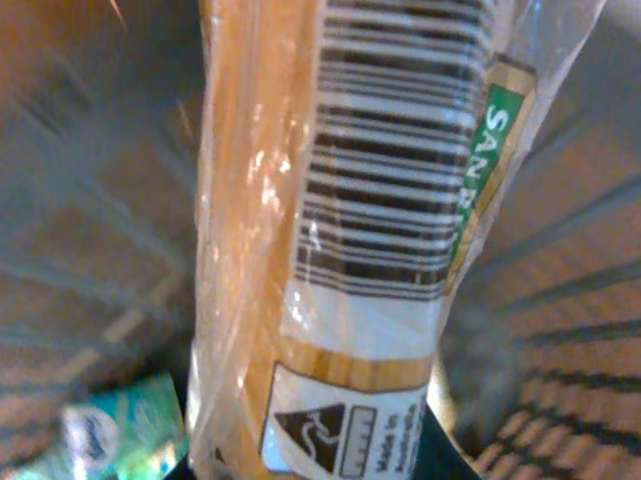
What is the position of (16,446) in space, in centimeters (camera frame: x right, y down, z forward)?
(-20.5, 13.9, 29.1)

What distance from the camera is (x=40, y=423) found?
292 millimetres

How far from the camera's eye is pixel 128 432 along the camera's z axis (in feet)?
0.952

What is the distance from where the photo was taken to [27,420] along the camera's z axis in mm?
290

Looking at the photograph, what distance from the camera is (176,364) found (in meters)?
0.356

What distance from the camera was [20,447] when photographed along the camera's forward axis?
0.292 m

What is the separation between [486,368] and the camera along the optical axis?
337 mm

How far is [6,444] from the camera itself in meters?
0.290

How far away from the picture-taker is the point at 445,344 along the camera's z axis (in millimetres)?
345

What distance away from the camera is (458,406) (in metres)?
0.336

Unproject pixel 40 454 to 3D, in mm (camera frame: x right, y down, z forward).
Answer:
(-191, 147, 295)
